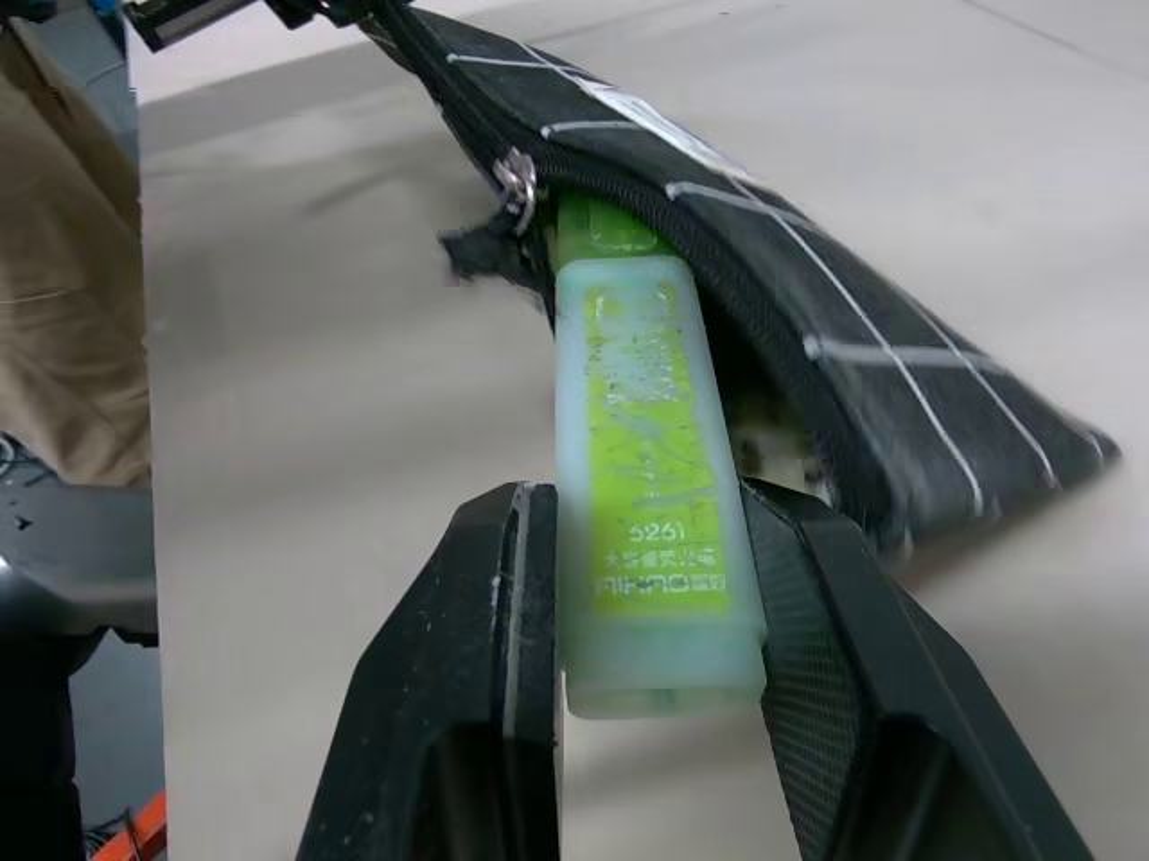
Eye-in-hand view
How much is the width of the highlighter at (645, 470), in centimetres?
Roughly 2.3cm.
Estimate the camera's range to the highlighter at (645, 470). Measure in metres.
Roughly 0.091m.
